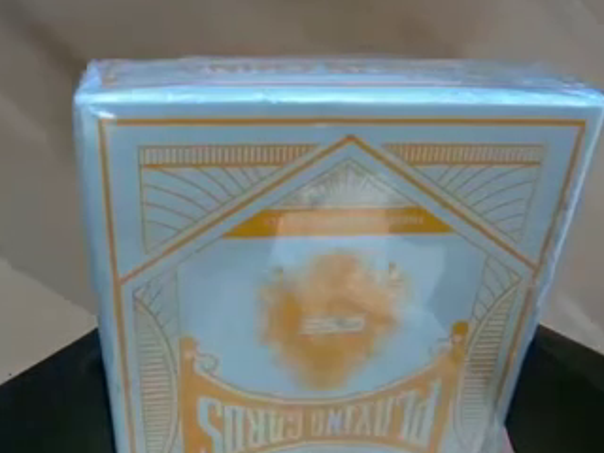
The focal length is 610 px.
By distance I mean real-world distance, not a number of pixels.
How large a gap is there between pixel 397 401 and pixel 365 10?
0.329ft

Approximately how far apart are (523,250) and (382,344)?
0.024m

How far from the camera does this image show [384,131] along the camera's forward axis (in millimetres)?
75

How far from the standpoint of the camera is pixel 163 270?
79 millimetres

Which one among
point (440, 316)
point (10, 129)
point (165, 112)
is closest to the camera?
point (165, 112)

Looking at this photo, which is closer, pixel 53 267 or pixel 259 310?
pixel 259 310

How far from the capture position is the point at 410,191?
3.12 inches

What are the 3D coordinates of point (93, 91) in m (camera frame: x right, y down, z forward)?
(-0.024, -0.015, 0.069)

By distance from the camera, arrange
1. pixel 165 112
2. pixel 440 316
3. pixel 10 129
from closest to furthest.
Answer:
pixel 165 112 → pixel 440 316 → pixel 10 129

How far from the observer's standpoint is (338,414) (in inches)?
3.82

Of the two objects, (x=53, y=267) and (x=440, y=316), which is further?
(x=53, y=267)

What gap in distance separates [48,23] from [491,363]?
12.6 cm

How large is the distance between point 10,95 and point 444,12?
11.2 cm

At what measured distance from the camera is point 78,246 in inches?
6.67

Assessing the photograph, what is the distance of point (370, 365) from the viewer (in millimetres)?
93

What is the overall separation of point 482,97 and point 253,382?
5.1 cm

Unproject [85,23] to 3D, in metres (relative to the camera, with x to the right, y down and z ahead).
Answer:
(-0.053, -0.050, 0.148)

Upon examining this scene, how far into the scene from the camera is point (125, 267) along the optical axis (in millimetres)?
78

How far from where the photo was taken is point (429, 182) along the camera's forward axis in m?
0.079

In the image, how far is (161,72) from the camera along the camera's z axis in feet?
0.255

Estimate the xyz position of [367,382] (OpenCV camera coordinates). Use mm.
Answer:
(10, 24, 95)

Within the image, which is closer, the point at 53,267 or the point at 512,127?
the point at 512,127
